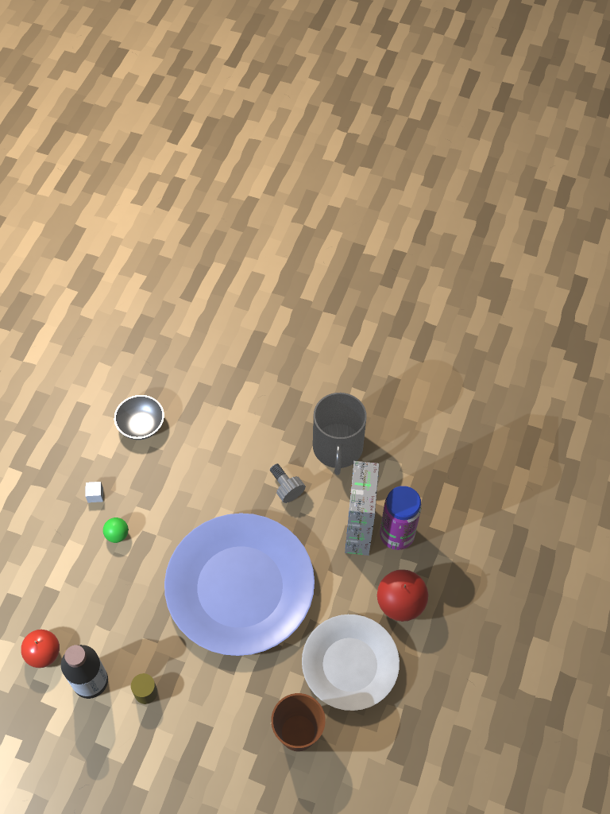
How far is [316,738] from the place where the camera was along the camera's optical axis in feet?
5.267

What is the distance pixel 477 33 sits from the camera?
8.090 feet

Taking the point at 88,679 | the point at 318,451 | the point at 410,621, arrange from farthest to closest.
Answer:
the point at 318,451, the point at 410,621, the point at 88,679

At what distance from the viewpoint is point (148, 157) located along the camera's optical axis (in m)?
2.274

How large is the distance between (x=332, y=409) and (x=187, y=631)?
1.505 ft

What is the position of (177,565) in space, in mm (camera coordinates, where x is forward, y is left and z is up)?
(1804, 212, -264)

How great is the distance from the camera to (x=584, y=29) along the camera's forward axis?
2.476 meters

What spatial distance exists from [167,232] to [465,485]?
791 millimetres

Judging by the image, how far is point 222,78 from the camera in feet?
7.843

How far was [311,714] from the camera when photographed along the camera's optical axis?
1672mm

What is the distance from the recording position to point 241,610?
5.846ft

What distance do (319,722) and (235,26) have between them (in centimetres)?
159.1

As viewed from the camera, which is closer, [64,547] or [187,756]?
[187,756]

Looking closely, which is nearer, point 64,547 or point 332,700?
point 332,700

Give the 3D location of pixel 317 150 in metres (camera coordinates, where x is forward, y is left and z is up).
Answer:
(2.287, -0.026, 0.541)

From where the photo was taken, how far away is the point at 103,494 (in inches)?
74.33

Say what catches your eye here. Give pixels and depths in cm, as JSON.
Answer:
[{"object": "box", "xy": [361, 507], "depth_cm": 168.8}, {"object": "bolt", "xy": [287, 484], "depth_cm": 184.8}]

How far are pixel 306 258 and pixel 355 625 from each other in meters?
0.758
